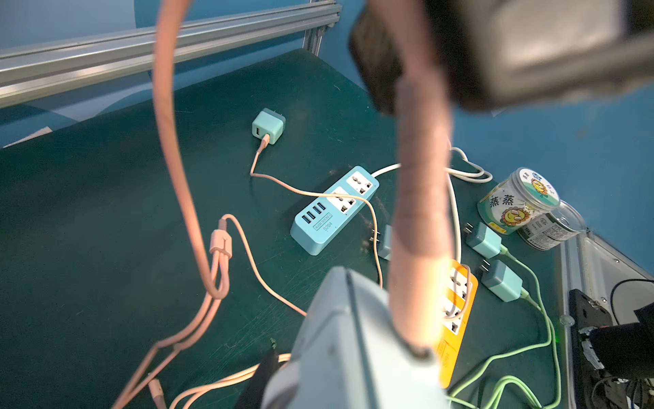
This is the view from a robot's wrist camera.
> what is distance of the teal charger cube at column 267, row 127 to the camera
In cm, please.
35.4
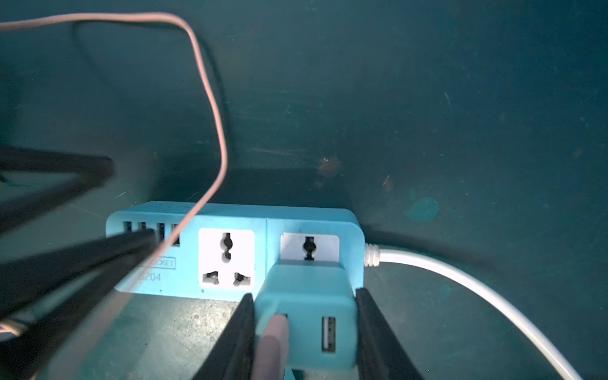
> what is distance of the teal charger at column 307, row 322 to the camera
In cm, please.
8.4
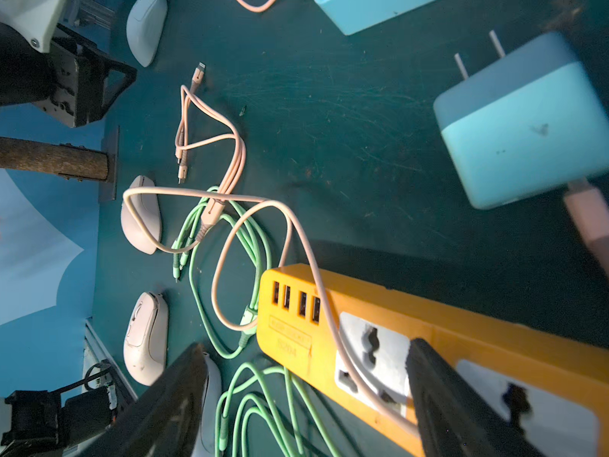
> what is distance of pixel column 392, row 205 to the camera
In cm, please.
14.4
